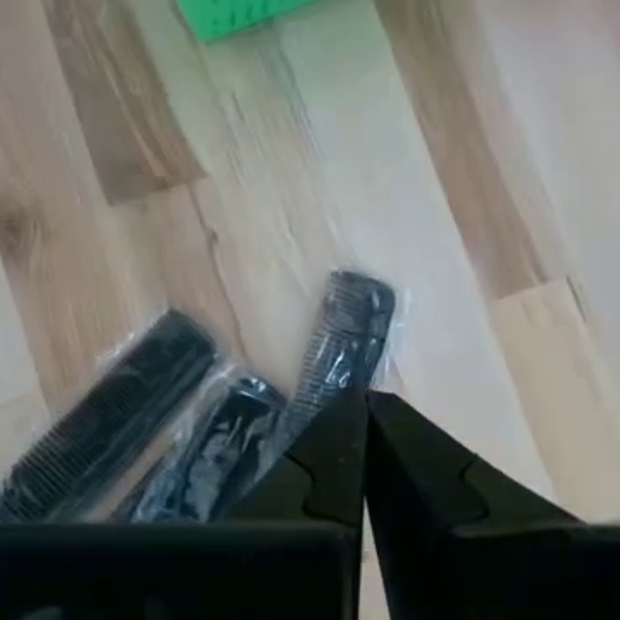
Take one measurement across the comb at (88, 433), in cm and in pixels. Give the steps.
Physical size ≈ 2.9 cm
Edge pixels: (69, 414), (123, 469)
Size in pixels = √((123 − 69)² + (469 − 414)²) = 77 px
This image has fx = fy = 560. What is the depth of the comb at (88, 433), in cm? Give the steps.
Depth = focal length × physical size ÷ size in pixels = 560 × 2.9 ÷ 77 = 21.1 cm
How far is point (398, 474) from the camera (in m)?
0.077
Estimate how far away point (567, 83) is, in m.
0.245
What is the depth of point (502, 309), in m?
0.231
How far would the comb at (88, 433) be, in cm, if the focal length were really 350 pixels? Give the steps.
Depth = focal length × physical size ÷ size in pixels = 350 × 2.9 ÷ 77 = 13.2 cm
